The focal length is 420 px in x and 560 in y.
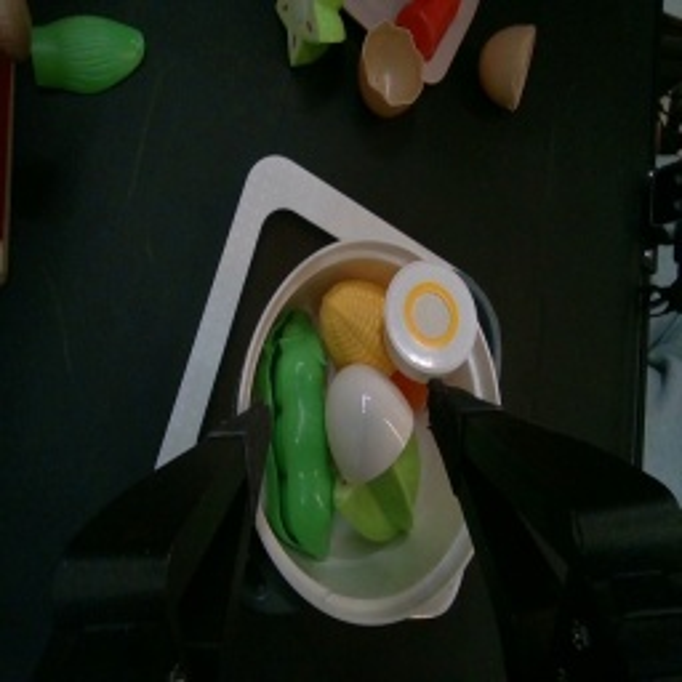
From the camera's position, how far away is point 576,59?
12.74 inches

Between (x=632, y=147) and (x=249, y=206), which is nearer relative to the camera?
(x=249, y=206)

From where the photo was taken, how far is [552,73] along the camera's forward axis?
31.4cm

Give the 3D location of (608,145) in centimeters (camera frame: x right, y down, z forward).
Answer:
(21.1, -11.9, 32.8)

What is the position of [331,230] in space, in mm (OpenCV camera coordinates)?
(-6, -49, 238)

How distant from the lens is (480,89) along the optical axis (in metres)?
0.29

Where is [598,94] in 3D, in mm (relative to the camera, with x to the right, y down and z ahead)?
(203, -149, 328)

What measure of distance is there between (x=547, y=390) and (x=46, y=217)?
0.31 metres

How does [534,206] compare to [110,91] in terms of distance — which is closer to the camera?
[110,91]

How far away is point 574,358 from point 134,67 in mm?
314

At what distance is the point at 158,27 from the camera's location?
0.736 ft

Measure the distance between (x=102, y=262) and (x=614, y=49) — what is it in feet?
1.30

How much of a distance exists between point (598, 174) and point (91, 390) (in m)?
0.36

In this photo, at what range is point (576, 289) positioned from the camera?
1.008 ft

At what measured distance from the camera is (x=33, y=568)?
191 millimetres

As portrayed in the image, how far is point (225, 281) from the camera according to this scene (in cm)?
21.6

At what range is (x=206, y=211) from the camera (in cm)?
22.6

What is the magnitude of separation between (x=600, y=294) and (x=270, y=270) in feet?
0.82

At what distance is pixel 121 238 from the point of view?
21.2 centimetres

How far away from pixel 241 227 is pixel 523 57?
7.87 inches

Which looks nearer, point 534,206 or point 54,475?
point 54,475
